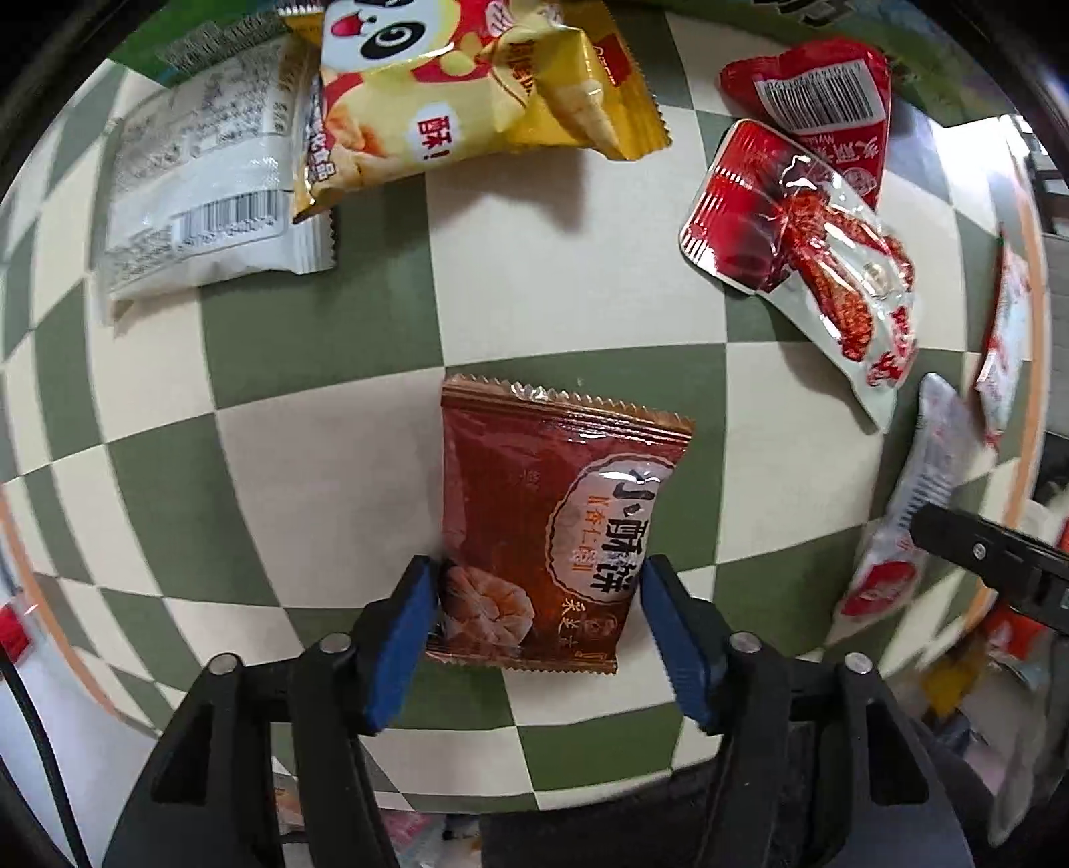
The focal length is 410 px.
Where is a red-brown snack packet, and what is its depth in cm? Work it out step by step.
Position in the image: (554, 477)
Edge pixels: (443, 516), (645, 546)
Apparent size = √((645 − 443)² + (546 − 516)²) = 204 px
Actual size ≈ 5.4 cm
Distance = focal length × actual size / apparent size = 410 × 5.4 / 204 = 10.9 cm
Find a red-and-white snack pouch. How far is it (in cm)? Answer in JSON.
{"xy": [777, 224], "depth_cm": 8.7}
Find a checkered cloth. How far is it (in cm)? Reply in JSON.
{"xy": [220, 471], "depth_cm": 9.9}
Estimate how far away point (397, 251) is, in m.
0.087
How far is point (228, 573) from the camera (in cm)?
11.0
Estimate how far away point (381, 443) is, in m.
0.101
